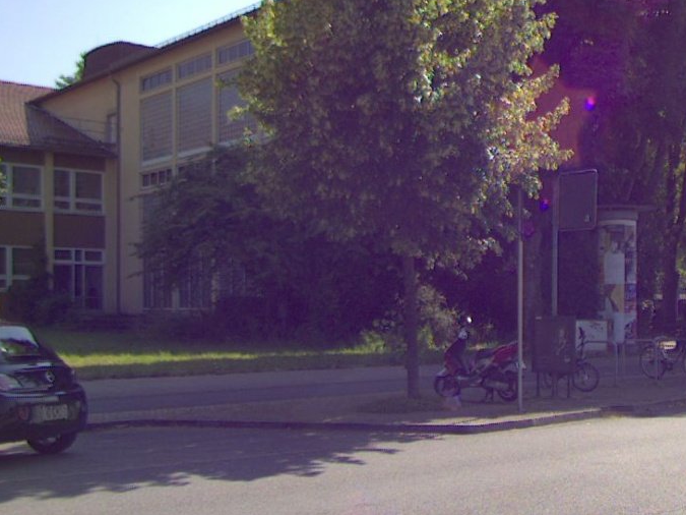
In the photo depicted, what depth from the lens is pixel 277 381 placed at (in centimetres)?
1851

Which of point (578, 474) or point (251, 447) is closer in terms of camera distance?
point (578, 474)

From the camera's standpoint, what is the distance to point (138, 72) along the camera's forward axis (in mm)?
48326

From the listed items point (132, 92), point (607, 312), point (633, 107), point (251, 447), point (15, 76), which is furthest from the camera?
point (15, 76)

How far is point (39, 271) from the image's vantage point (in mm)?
48034

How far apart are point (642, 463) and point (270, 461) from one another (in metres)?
3.56

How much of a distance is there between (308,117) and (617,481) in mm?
7017

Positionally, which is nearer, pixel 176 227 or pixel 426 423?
pixel 426 423

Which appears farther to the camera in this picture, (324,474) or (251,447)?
(251,447)

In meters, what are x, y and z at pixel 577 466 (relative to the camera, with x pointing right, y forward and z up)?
(2.07, 8.56, -1.77)

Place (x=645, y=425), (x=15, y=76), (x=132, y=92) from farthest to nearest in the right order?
1. (x=15, y=76)
2. (x=132, y=92)
3. (x=645, y=425)

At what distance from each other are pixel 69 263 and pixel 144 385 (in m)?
32.7

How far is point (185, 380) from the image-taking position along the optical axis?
1879 centimetres

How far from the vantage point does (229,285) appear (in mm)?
41383

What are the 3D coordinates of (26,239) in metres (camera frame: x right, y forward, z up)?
(-14.10, 48.14, 0.72)

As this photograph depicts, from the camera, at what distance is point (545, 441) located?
10678 millimetres

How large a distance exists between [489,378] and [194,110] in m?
30.5

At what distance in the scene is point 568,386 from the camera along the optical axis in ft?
56.4

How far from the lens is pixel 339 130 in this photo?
1406cm

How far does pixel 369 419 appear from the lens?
13094 mm

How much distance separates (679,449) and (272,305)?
2488cm

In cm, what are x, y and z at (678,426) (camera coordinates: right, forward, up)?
(397, 1138, -193)

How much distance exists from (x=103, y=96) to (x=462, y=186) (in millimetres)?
39007
